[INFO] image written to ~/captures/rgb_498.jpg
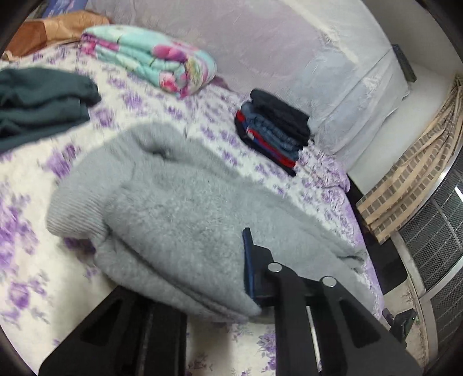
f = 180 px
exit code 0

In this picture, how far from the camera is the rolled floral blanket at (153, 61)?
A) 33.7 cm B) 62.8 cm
A) 33.7 cm
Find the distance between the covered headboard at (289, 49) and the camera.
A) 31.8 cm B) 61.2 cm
B) 61.2 cm
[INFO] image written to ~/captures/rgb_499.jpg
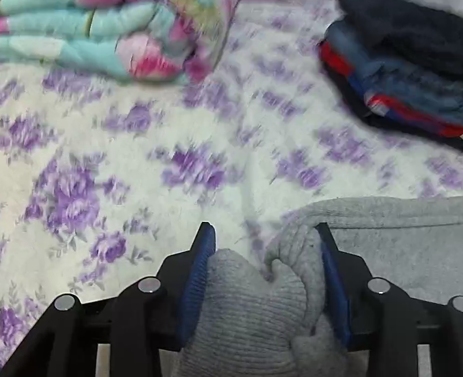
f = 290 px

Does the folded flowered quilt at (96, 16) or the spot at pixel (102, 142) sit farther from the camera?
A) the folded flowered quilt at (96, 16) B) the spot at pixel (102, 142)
A) the folded flowered quilt at (96, 16)
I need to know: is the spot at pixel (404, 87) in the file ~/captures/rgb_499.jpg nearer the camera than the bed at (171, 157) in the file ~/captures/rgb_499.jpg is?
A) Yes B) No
B) No
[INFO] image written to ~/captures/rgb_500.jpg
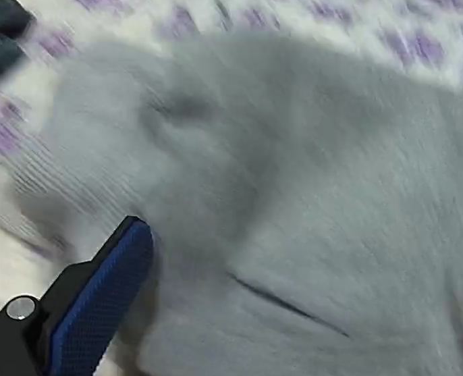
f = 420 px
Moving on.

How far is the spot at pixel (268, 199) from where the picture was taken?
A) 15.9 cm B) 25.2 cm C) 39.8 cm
A) 15.9 cm
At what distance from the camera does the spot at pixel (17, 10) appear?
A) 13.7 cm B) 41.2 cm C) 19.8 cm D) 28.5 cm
D) 28.5 cm
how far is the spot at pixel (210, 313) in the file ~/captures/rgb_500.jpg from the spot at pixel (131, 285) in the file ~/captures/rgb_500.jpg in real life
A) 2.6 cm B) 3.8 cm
B) 3.8 cm
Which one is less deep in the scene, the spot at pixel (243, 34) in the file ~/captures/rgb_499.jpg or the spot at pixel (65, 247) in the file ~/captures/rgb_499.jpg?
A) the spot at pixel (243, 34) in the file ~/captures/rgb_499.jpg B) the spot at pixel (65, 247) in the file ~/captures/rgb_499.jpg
B) the spot at pixel (65, 247) in the file ~/captures/rgb_499.jpg
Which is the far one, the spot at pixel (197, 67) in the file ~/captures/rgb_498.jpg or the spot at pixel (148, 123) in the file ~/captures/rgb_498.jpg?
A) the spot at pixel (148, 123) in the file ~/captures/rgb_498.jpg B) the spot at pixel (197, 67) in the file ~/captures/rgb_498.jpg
B) the spot at pixel (197, 67) in the file ~/captures/rgb_498.jpg
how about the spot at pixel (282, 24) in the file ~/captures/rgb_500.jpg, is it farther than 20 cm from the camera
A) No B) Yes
B) Yes
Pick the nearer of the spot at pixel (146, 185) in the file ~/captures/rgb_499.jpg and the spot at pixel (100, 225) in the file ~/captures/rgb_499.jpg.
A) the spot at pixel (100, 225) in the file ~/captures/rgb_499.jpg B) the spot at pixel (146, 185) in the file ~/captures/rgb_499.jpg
A) the spot at pixel (100, 225) in the file ~/captures/rgb_499.jpg
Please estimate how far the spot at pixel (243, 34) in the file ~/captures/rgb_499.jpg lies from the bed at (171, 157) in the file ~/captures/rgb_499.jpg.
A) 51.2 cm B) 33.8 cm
B) 33.8 cm
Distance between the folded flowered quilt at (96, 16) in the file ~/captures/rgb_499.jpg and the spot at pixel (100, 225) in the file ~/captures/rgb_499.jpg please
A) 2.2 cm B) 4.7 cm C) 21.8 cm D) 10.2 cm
C) 21.8 cm
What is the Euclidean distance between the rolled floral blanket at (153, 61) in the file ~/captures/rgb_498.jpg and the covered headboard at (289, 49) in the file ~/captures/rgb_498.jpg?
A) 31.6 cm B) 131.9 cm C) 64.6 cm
C) 64.6 cm
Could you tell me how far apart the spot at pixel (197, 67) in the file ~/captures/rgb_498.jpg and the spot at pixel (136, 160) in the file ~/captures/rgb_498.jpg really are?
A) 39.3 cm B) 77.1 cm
A) 39.3 cm
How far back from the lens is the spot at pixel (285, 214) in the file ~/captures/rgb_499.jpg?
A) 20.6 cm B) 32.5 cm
A) 20.6 cm
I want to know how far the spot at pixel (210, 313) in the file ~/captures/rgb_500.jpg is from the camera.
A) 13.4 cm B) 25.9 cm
A) 13.4 cm
